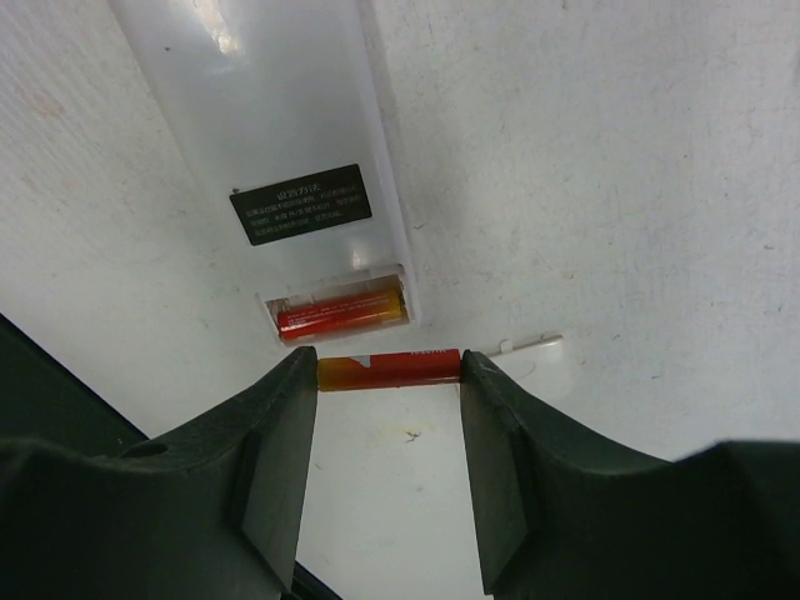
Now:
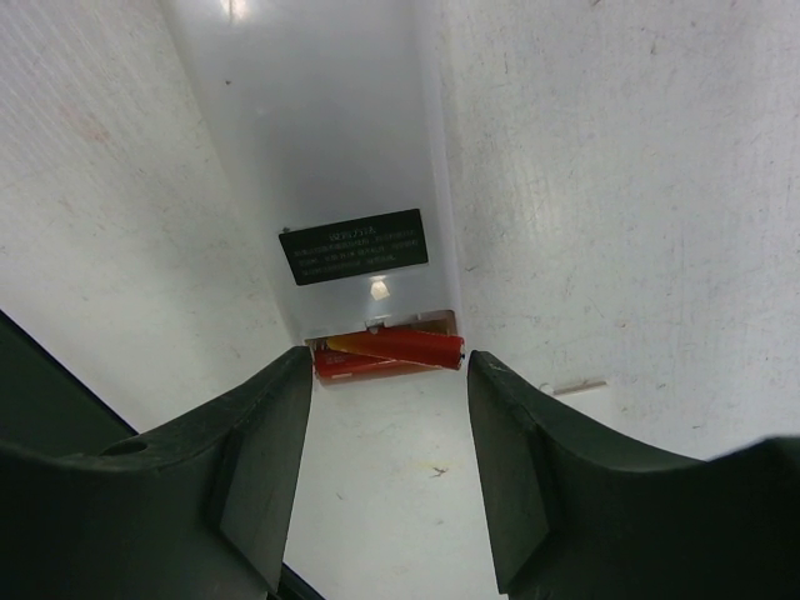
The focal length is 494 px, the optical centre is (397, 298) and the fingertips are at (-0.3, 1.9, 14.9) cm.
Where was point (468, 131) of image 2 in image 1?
[401, 91]
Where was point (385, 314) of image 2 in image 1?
[338, 272]
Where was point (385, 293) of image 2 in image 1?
[336, 249]
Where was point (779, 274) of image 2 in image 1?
[711, 219]
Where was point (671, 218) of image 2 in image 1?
[603, 167]
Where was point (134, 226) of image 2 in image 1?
[95, 200]
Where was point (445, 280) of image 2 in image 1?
[391, 234]
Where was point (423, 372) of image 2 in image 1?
[382, 330]
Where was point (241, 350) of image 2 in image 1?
[209, 320]
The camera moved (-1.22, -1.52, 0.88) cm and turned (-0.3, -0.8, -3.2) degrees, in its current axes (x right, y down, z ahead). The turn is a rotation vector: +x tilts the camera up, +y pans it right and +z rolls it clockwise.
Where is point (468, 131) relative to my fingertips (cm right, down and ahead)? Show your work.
Same point in image 1: (401, 91)
Lens distortion: small
Corrected for the turn = (401, 91) rotated by (0.3, 0.8, 3.2) degrees = (420, 89)
Shift in x = 420 - 468 = -48 px
Pixels from centre = 420 - 397 = 23 px
Depth = (focal length · move right - pixels from centre · move ahead) / shift = (494 · (-1.22) - 23 · 0.88) / (-48) = (-602.68 - 20.24) / (-48) = -622.92 / (-48) = 13.0 cm
Right of the camera = (x - centre x) · depth / focal length = (468 - 397) · 13.0 / 494 = 1.9 cm
Down from the camera = (y - centre y) · depth / focal length = (131 - 298) · 13.0 / 494 = -4.4 cm
Offset = (right, down, depth) - fingertips = (1.9, -4.4, 13.0) - (-0.3, 1.9, 14.9) = (2.2, -6.3, -1.9) cm
Between the fingers? no
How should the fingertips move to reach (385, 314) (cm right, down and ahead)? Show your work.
Same point in image 1: (338, 272)
Lens distortion: small
Corrected for the turn = (338, 272) rotated by (0.3, 0.8, 3.2) degrees = (347, 266)
Shift in y = 266 - 314 = -48 px
Pixels from centre = 266 - 298 = -32 px
Depth = (focal length · move down - pixels from centre · move ahead) / shift = (494 · (-1.52) - (-32) · 0.88) / (-48) = (-750.88 - (-28.16)) / (-48) = -722.72 / (-48) = 15.1 cm
Right of the camera = (x - centre x) · depth / focal length = (385 - 397) · 15.1 / 494 = -0.4 cm
Down from the camera = (y - centre y) · depth / focal length = (314 - 298) · 15.1 / 494 = 0.5 cm
Offset = (right, down, depth) - fingertips = (-0.4, 0.5, 15.1) - (-0.3, 1.9, 14.9) = (-0.1, -1.4, 0.2) cm
Between the fingers? maybe
